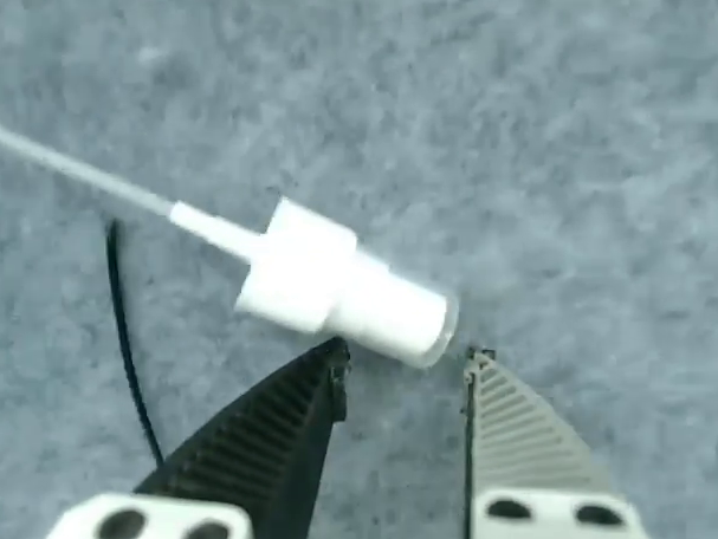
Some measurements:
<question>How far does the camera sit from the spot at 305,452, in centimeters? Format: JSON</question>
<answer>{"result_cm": 10.1}</answer>
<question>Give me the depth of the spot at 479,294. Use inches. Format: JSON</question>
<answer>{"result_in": 4.9}</answer>
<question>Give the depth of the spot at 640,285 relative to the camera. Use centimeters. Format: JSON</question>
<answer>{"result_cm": 11.9}</answer>
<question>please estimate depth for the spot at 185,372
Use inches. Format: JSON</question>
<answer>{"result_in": 5.7}</answer>
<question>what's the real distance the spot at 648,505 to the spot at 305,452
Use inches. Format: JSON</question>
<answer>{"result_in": 3.9}</answer>
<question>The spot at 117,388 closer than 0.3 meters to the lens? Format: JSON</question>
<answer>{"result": true}</answer>
